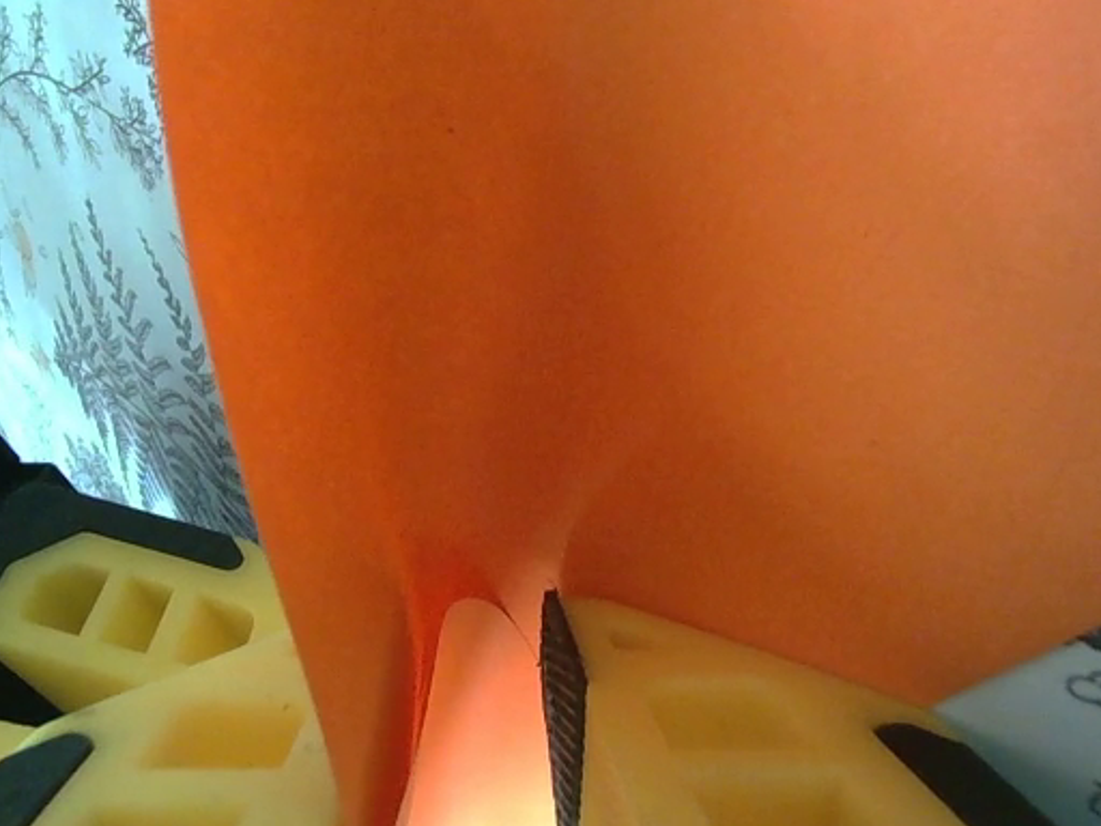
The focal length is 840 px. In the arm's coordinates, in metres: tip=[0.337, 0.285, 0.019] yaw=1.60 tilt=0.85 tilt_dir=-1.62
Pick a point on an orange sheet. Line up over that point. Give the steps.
Orange sheet: pixel (663, 166)
Going straight down, the gripper lands at: (503, 621)
Gap right in the picture ≈ 0.016 m
Gap up in the picture ≈ 0.054 m
Picture right, in the arm's axes = (cos(yaw), sin(yaw)) = (cos(1.60), sin(1.60)) = (-0.029, 1.000)
Picture up, in the arm's axes = (-sin(yaw), cos(yaw)) = (-1.000, -0.029)
Move = gap right * picture right + gap up * picture up = 0.016 * (-0.029, 1.000) + 0.054 * (-1.000, -0.029) = (-0.054, 0.014) m
Target = tip + move = (0.337, 0.285) + (-0.054, 0.014) = (0.283, 0.299) m
Distance to move = sqrt((-0.054)^2 + 0.014^2) = 0.056 m
Already lined up (within 0.02 m)? 0.056 >= 0.02, so no
